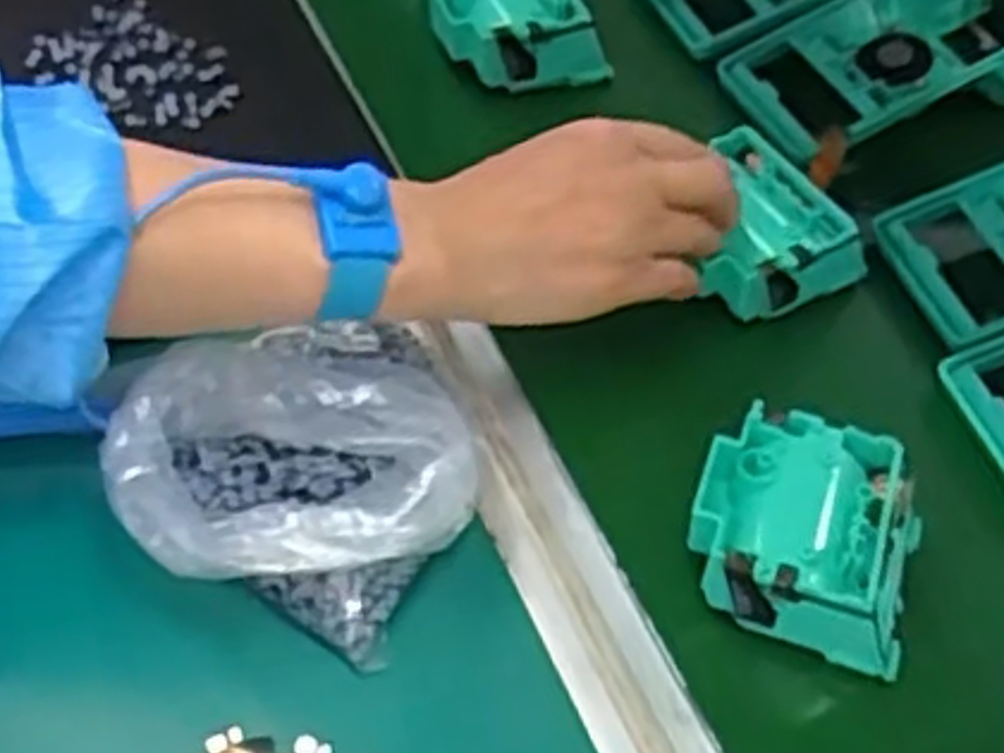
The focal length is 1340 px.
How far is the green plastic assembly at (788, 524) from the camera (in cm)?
46.9
